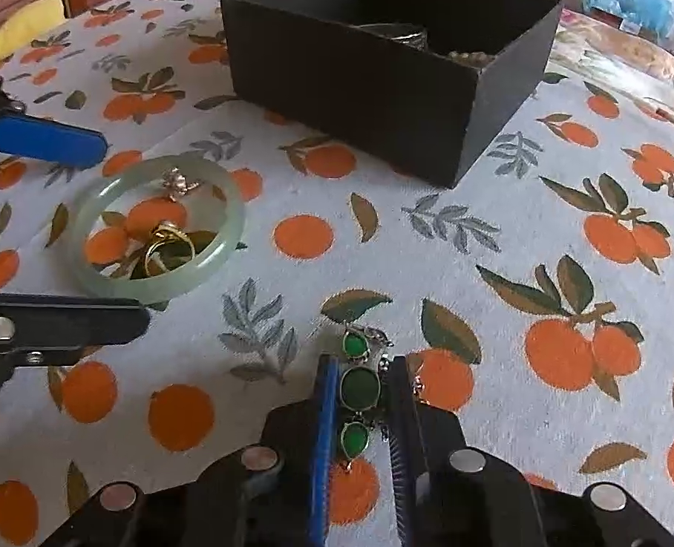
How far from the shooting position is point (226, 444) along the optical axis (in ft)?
0.39

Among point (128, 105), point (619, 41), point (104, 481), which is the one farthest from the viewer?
point (619, 41)

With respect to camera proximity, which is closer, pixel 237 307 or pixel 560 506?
pixel 560 506

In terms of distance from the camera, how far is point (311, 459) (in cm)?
8.2

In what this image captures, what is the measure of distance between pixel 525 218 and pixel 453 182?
33 mm

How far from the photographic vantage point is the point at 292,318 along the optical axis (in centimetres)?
14.5

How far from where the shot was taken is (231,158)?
0.19m

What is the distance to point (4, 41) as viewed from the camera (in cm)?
45.8

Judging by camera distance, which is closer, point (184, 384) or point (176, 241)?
point (184, 384)

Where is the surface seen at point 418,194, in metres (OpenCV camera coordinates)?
(0.032, -0.031, 0.178)

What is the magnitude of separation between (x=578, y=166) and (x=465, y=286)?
98mm

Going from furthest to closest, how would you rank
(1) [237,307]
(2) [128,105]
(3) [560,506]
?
(2) [128,105]
(1) [237,307]
(3) [560,506]

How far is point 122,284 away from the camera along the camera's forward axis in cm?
14.8

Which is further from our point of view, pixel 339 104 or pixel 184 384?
pixel 339 104

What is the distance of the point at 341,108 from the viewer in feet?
0.60

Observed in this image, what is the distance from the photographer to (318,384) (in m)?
0.11

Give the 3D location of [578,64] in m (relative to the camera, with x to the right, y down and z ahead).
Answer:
(0.554, -0.482, 0.870)

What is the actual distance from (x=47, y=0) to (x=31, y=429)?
0.70 meters

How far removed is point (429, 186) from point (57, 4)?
691mm

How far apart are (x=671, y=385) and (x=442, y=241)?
0.331 ft

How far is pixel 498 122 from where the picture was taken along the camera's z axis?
0.19 meters

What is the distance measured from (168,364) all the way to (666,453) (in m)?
0.16

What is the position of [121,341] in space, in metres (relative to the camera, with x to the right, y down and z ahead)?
(-0.068, 0.022, 0.133)
